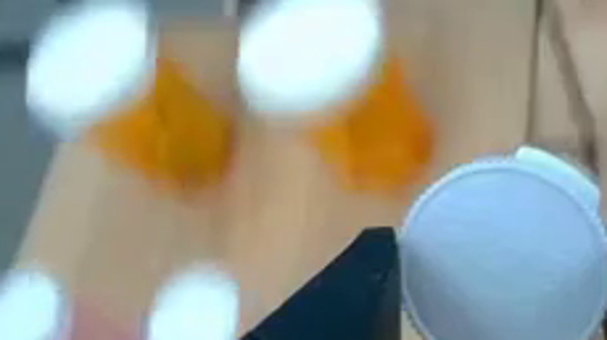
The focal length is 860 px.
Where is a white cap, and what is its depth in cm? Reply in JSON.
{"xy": [96, 46], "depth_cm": 27.7}
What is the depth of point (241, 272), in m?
0.29
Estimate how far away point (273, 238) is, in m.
0.30
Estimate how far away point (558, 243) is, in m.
0.10
